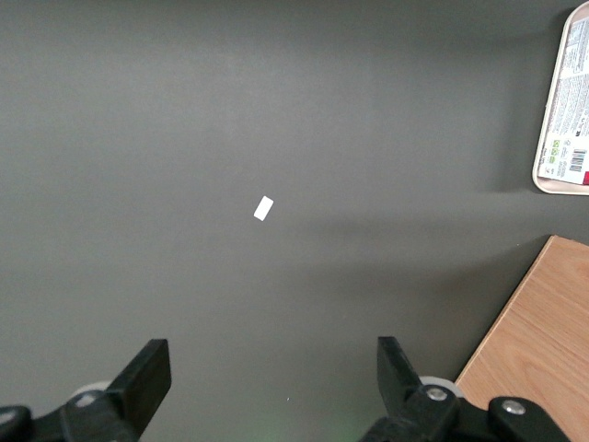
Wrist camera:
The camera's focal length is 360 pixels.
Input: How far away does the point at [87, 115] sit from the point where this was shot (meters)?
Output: Roughly 0.526 m
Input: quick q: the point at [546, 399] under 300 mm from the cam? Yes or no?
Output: No
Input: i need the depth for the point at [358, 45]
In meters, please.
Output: Roughly 0.499 m
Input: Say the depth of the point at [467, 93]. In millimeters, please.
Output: Roughly 513 mm
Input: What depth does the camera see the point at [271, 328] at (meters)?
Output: Roughly 0.621 m
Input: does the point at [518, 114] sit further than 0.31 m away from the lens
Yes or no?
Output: Yes
